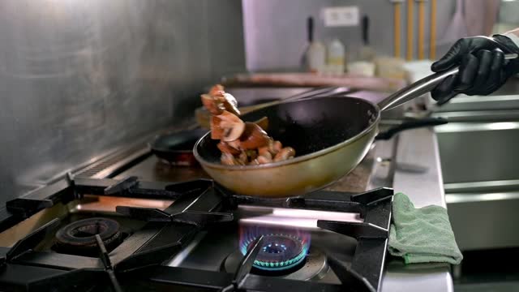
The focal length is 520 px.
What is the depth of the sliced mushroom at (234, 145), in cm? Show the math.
Edges: (226, 141), (240, 141)
Physical size: about 1.9 cm
Size in the image = 240 - 226 = 14 px
Depth = focal length * physical size / size in the image = 520 * 1.9 / 14 = 70.6 cm
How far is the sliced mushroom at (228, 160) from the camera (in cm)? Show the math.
Edges: (220, 161), (239, 163)
Physical size: about 2.5 cm
Size in the image = sqrt((239 - 220)^2 + (163 - 161)^2) = 19 px
Depth = focal length * physical size / size in the image = 520 * 2.5 / 19 = 68.4 cm
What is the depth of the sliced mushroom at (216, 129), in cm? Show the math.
Edges: (216, 115), (216, 139)
Physical size: about 3.3 cm
Size in the image = 139 - 115 = 24 px
Depth = focal length * physical size / size in the image = 520 * 3.3 / 24 = 71.5 cm
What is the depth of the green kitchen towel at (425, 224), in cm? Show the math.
Edges: (388, 250), (460, 250)
Physical size: about 9.3 cm
Size in the image = 460 - 388 = 72 px
Depth = focal length * physical size / size in the image = 520 * 9.3 / 72 = 67.2 cm
